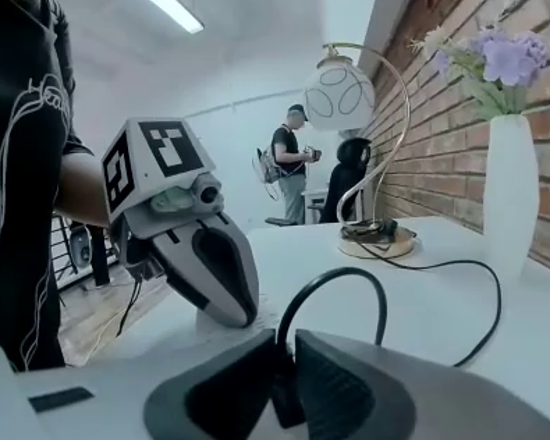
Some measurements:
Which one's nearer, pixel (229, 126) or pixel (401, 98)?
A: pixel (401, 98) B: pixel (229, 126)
A
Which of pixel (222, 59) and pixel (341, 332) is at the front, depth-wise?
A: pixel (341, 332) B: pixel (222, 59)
A
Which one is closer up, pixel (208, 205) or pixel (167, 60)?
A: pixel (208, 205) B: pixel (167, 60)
A
